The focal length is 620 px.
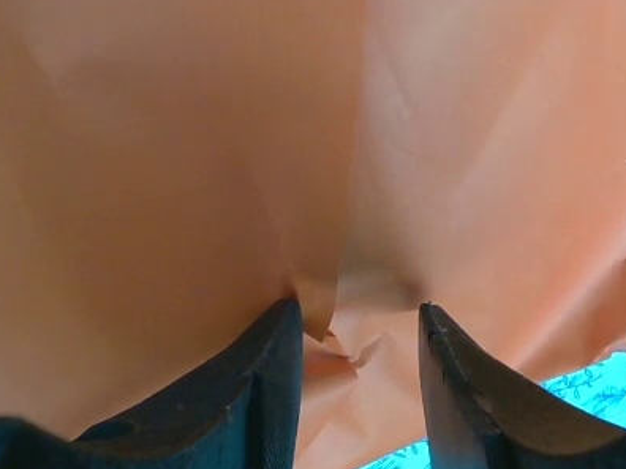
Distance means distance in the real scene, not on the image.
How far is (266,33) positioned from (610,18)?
0.080 metres

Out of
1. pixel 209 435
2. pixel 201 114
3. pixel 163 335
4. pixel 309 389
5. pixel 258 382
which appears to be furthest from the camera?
pixel 309 389

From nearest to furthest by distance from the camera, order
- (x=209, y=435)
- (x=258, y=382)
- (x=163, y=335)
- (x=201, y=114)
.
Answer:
(x=209, y=435) < (x=258, y=382) < (x=201, y=114) < (x=163, y=335)

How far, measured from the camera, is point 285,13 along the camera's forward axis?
112 mm

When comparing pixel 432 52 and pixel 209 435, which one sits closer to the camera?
pixel 209 435

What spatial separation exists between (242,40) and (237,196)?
0.032 m

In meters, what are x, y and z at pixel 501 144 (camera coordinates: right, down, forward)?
(0.045, -0.021, 0.144)

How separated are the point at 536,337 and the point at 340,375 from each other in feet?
0.207

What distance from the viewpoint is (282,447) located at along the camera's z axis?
0.358ft

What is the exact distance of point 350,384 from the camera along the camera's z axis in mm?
169

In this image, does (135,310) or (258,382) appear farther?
(135,310)

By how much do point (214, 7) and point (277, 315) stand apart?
0.061 metres

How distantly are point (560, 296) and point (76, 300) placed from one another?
130 mm

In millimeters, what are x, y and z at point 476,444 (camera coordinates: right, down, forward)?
(18, 24, 69)

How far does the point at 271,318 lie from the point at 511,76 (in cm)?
7.5

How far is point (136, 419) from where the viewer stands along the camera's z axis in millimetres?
79

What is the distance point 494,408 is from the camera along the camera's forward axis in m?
0.080

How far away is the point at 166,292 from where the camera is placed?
0.447 ft

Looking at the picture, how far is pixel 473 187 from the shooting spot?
148mm

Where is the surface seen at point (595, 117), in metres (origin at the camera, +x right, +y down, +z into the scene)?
(0.070, -0.029, 0.149)

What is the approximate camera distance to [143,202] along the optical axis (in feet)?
0.404

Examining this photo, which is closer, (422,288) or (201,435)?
(201,435)

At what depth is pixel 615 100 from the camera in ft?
0.487
